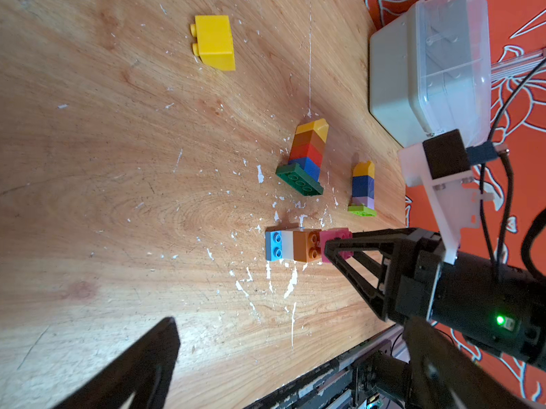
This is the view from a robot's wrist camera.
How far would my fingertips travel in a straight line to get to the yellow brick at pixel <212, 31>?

22.9 cm.

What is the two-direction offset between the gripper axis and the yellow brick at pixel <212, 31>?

6.9 cm left, then 12.0 cm up.

